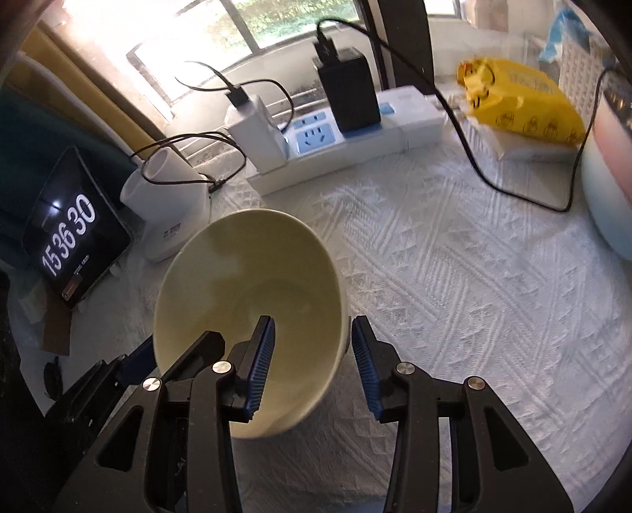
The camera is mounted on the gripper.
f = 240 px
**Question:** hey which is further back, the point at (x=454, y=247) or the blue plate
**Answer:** I don't see any blue plate in this image.

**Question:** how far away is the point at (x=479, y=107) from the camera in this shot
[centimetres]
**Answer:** 12.8 cm.

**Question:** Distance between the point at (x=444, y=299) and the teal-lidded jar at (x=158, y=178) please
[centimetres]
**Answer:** The camera can't see the teal-lidded jar from here.

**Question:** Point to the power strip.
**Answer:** (x=339, y=158)

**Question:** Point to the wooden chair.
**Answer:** I can't answer that: there isn't a wooden chair in the photo.

